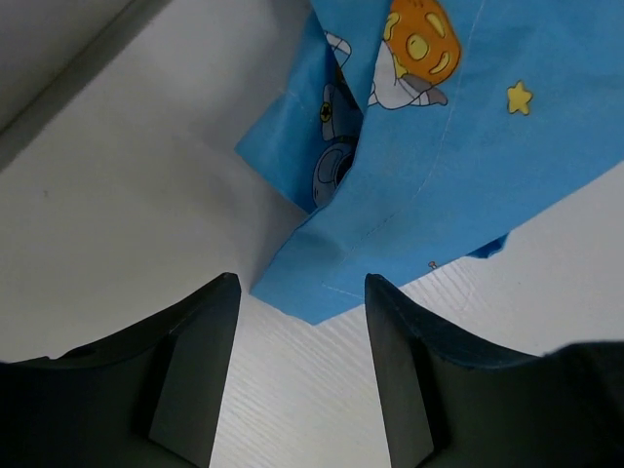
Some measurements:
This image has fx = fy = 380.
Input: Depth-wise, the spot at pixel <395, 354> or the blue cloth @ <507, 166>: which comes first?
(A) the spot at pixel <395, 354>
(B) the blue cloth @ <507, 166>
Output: (A)
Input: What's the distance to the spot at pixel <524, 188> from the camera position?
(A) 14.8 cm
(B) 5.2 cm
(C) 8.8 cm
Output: (A)
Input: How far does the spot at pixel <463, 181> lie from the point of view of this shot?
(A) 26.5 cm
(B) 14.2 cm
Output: (B)
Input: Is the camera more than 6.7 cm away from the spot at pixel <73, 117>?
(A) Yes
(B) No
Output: (A)
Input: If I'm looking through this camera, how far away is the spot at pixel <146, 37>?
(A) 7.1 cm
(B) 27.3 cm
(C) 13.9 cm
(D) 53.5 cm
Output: (C)
